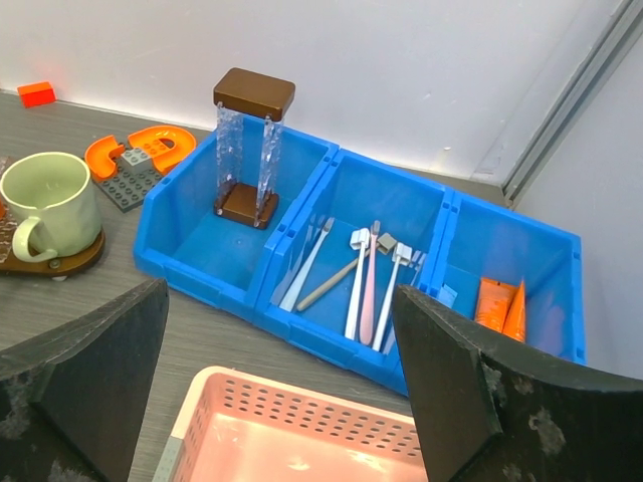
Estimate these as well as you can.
- 3D distance between the point at (414, 248) and the point at (313, 250): 13.9 cm
- the point at (606, 134) observed depth: 59.6 cm
- which farther the point at (313, 250) or the point at (10, 52): the point at (10, 52)
- Distance (the point at (81, 397), the point at (463, 79)): 69.2 cm
- depth of the point at (463, 79): 66.6 cm
- shallower of the point at (207, 460) and the point at (81, 397): the point at (81, 397)
- the point at (414, 248) z-depth: 60.2 cm
- Distance (the point at (606, 134), the point at (207, 460)): 62.0 cm
